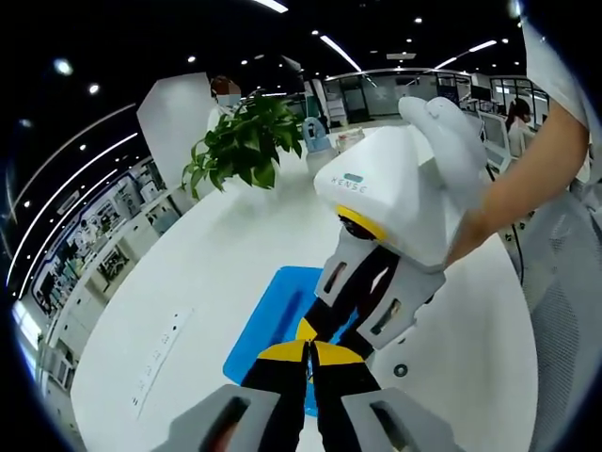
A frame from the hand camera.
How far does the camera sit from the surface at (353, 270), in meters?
It's about 0.139m away.
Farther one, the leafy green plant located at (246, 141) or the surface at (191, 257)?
The surface at (191, 257) is deeper.
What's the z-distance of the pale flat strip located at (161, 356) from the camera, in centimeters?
25.9cm.
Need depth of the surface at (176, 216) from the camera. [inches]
117.6in, roughly.
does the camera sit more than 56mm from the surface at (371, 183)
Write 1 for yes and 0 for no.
1
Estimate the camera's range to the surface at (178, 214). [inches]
I'd say 118.5in.
